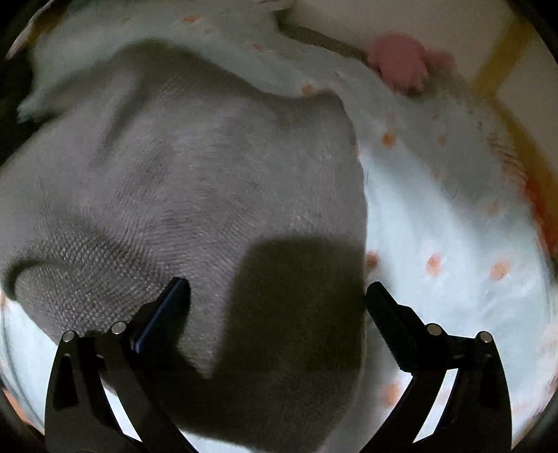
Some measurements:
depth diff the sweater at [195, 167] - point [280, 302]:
23 millimetres
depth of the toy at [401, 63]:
365 millimetres
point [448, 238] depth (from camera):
188 millimetres
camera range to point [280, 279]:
122 millimetres
